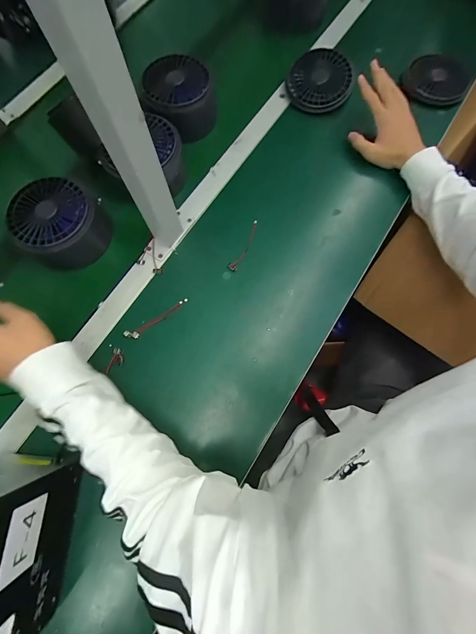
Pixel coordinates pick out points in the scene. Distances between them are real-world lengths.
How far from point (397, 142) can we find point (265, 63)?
1.757 ft

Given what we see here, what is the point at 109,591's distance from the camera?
361 mm

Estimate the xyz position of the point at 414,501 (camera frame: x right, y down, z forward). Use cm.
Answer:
(10.1, 10.5, 15.6)

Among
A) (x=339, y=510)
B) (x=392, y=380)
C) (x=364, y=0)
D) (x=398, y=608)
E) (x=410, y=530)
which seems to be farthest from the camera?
(x=364, y=0)

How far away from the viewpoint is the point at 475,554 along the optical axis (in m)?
0.12

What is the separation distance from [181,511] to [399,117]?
685 mm

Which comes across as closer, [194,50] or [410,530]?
[410,530]

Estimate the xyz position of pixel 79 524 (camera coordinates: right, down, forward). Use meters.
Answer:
(-0.221, 0.291, 0.380)

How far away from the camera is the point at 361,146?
509mm

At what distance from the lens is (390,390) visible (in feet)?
1.95

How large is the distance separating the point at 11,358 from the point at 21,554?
0.698 ft

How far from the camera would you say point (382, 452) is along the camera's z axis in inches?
8.61

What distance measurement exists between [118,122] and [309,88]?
47.3 cm

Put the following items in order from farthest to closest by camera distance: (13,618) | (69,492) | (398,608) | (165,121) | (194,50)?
(194,50)
(165,121)
(69,492)
(13,618)
(398,608)

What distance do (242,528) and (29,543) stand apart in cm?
27.0

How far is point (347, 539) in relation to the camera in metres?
0.16

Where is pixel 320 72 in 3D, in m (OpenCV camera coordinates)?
(0.163, -0.482, 0.542)

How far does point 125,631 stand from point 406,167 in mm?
816

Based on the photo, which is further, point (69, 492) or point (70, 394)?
point (69, 492)

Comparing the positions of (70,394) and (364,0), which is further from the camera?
(364,0)

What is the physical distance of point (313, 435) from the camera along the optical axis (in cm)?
48.7

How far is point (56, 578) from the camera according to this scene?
36.0cm

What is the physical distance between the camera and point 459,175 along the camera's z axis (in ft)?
1.47
